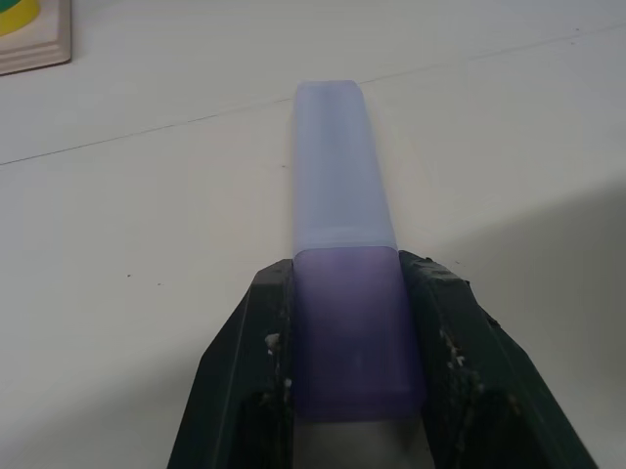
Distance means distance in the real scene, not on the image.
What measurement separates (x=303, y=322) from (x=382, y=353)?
0.017m

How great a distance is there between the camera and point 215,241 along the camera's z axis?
4.76 inches

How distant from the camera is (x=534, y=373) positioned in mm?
58

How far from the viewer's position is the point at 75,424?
0.089 metres

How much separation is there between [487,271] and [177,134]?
0.126 metres

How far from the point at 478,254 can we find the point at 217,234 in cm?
7.9

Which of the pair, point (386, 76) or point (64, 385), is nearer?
point (64, 385)

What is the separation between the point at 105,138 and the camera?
0.521 feet

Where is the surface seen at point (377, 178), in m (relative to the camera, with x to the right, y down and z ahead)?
(0.019, -0.017, 0.112)

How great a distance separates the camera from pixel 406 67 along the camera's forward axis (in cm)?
17.5

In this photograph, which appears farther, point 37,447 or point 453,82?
point 453,82

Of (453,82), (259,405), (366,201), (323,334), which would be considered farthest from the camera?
(453,82)

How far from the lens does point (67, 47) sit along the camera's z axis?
187 mm

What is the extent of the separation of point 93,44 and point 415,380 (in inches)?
8.92

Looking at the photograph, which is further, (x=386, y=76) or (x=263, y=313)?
(x=386, y=76)

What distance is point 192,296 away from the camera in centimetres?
11.0

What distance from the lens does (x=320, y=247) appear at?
0.093 metres

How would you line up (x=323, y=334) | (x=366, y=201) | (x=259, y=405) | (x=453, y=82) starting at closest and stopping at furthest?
(x=259, y=405), (x=323, y=334), (x=366, y=201), (x=453, y=82)

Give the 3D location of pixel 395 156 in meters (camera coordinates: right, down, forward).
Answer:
(0.030, -0.030, 0.140)

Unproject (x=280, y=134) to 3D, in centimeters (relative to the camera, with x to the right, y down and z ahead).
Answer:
(-1.2, -4.1, 15.1)

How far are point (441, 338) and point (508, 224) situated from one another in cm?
6.7

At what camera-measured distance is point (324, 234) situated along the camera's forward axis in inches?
3.89

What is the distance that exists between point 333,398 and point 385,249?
3.6 cm
